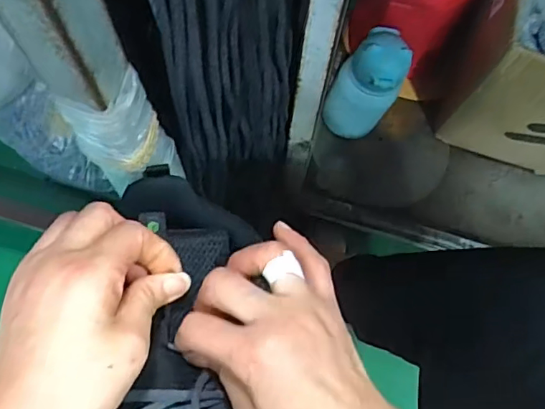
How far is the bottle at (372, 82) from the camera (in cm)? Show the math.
Endpoints: (402, 39), (330, 131)
Physical span: about 15.0 cm
Apparent span = sqrt((402 - 330)^2 + (131 - 39)^2) = 117 px
Focal length: about 540 px
Depth = focal length * physical span / apparent span = 540 * 15.0 / 117 = 69.2 cm
